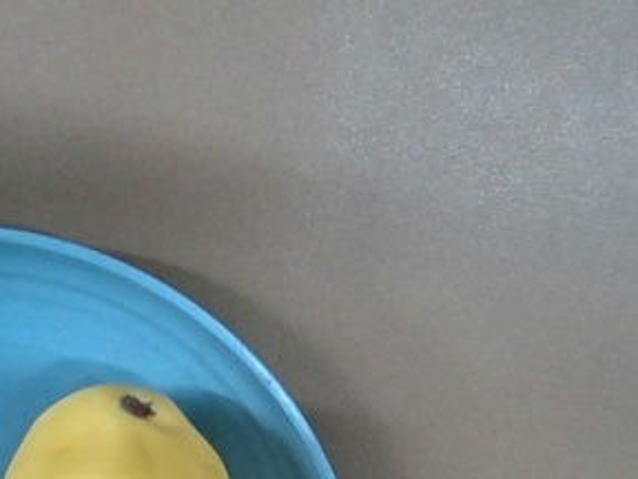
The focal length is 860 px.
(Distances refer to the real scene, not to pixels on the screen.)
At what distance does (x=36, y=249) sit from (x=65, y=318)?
21mm

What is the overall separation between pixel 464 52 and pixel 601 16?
0.035 metres

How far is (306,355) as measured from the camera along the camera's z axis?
226mm

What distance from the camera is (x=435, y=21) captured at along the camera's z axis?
0.219 m

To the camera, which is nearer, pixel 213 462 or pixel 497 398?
pixel 213 462

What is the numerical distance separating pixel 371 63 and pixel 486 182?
4.2 cm

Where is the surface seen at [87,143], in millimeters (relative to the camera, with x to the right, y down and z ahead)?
(-60, -25, 219)

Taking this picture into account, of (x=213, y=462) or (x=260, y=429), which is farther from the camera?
(x=260, y=429)

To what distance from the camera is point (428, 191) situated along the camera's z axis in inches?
8.80

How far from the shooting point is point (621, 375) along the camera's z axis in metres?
0.230

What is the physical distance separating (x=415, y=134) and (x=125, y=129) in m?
0.074

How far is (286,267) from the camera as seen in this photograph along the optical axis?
0.224 m

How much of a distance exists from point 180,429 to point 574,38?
136 mm

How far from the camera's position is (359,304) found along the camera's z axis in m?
0.226

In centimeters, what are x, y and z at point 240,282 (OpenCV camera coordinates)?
(-2.1, 1.1, 22.3)

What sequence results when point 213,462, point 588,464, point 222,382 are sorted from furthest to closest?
point 588,464 → point 222,382 → point 213,462

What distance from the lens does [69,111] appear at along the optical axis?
0.714ft

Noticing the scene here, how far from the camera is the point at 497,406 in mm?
230

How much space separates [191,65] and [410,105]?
0.057 meters

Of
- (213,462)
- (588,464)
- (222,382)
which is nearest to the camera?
(213,462)

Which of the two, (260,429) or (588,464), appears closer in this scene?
(260,429)

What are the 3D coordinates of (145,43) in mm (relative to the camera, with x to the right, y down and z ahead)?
(-44, -50, 217)

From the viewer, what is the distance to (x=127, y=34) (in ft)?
0.710
